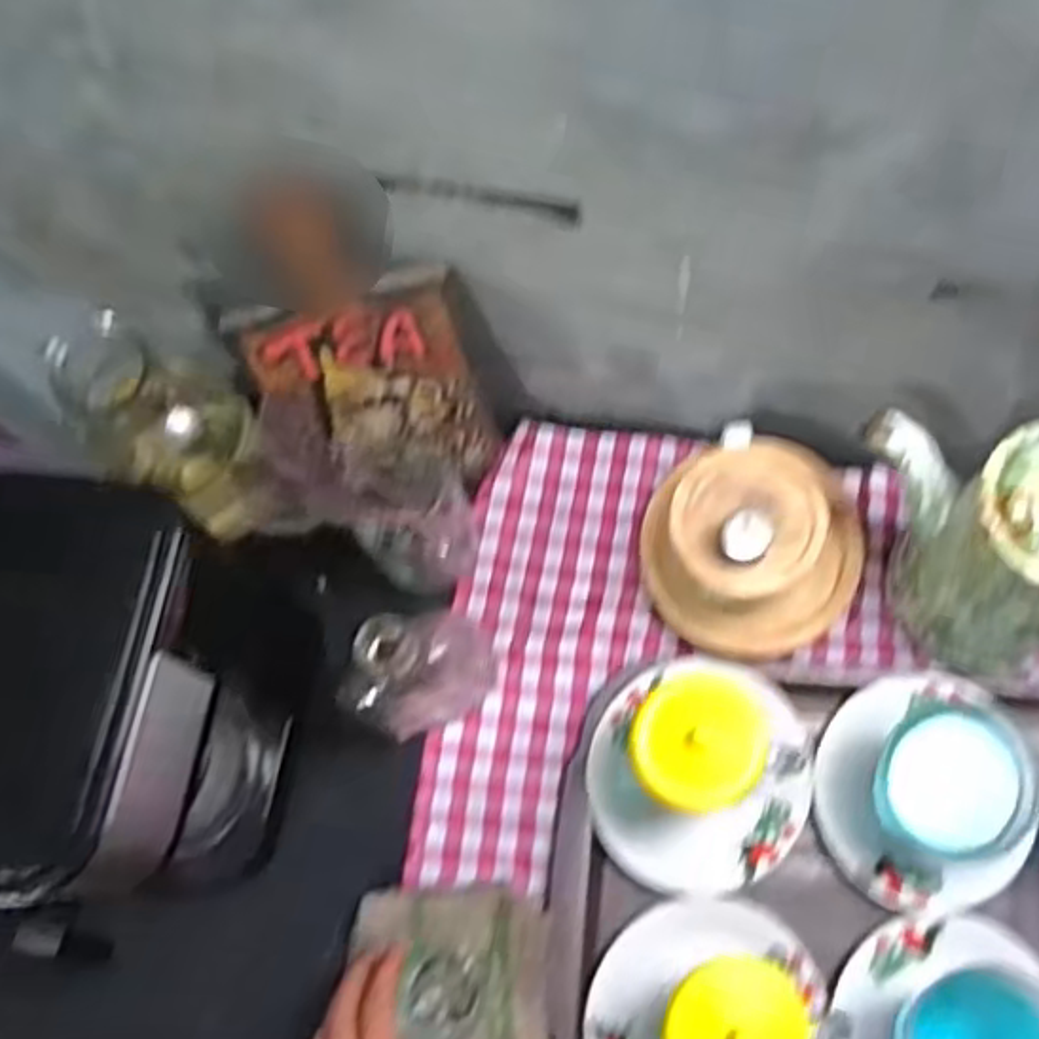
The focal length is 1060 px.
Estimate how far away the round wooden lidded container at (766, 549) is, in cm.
71.0
